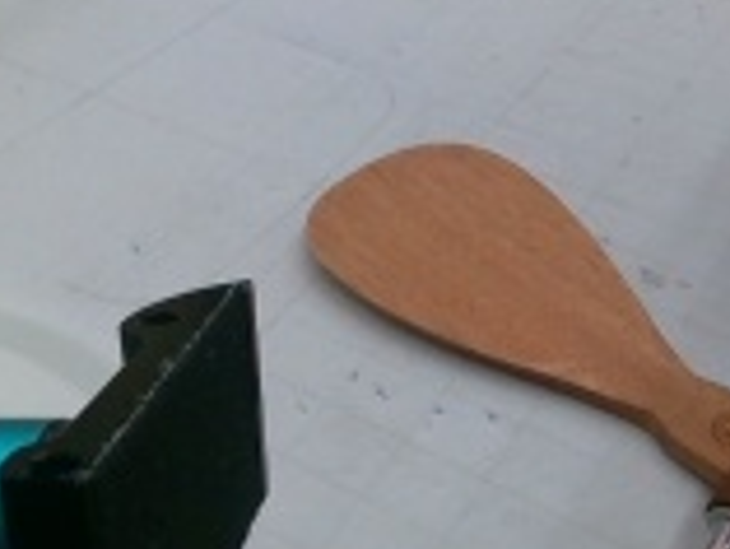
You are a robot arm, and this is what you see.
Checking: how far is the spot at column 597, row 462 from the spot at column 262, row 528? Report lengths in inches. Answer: ~3.3 in
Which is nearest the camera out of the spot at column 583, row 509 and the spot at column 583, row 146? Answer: the spot at column 583, row 509
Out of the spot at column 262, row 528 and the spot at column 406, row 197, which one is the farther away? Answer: the spot at column 406, row 197
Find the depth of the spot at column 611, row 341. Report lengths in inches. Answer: ~10.6 in
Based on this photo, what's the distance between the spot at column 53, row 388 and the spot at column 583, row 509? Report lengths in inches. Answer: ~5.3 in
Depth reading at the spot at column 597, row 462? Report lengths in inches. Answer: ~9.8 in
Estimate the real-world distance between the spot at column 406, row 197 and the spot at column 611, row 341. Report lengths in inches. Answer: ~3.3 in
